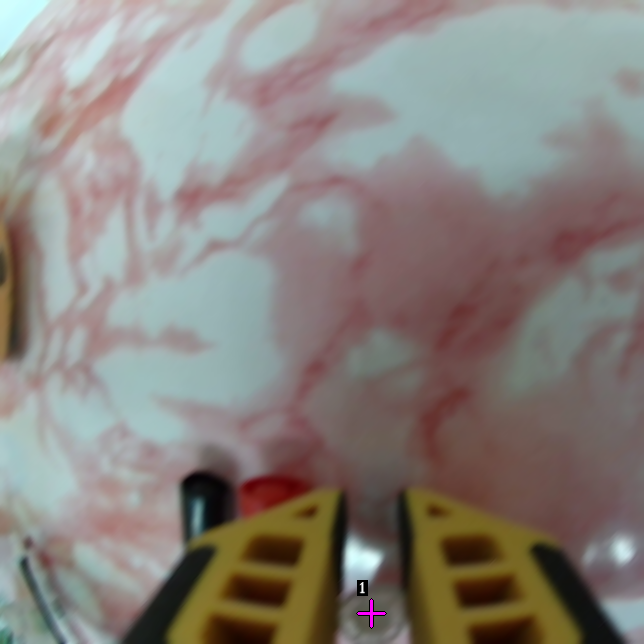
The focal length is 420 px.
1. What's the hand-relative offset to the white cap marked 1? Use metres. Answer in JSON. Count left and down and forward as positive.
{"left_m": 0.003, "down_m": 0.023, "forward_m": -0.019}
